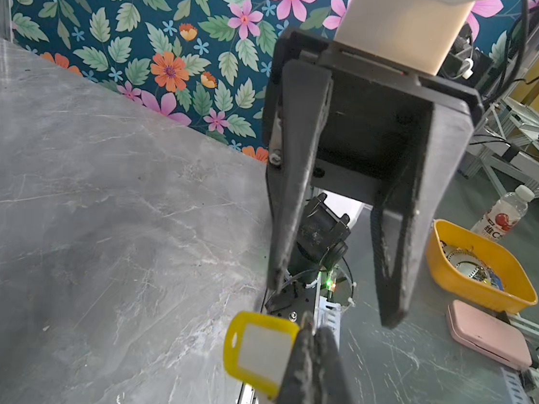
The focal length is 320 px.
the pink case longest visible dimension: 17.1 cm
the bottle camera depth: 80.8 cm
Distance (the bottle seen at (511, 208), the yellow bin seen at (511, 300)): 22.8 cm
